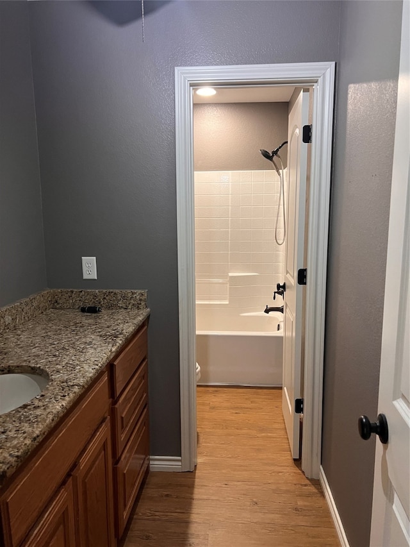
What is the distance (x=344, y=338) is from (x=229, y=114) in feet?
8.56

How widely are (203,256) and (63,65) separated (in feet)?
7.16

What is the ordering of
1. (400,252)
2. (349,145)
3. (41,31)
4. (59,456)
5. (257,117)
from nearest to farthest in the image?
(400,252), (59,456), (349,145), (41,31), (257,117)

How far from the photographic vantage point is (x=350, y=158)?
5.05 feet

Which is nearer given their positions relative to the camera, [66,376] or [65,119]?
[66,376]

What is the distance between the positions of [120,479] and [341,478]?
0.98m

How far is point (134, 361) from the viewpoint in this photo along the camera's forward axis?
1.73 m

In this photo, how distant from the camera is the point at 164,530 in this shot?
172cm

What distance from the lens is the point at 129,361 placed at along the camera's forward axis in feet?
5.33

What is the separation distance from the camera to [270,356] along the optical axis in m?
3.10

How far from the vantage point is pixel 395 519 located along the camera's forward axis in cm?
77

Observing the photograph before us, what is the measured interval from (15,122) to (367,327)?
1820 millimetres

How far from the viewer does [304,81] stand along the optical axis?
1802 mm

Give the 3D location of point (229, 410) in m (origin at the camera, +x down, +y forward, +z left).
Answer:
(1.04, 2.77, -0.19)

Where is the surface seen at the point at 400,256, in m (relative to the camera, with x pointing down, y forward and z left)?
(-0.04, 0.77, -0.41)

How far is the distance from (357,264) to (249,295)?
2.33 m

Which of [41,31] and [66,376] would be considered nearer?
[66,376]

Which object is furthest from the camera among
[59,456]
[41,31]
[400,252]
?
[41,31]

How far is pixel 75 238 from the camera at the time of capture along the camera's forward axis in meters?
2.01

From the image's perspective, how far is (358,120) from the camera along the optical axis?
1447 mm

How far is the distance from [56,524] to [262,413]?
197cm

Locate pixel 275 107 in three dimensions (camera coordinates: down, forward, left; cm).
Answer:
(-155, 342, -66)

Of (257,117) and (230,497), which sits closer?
(230,497)
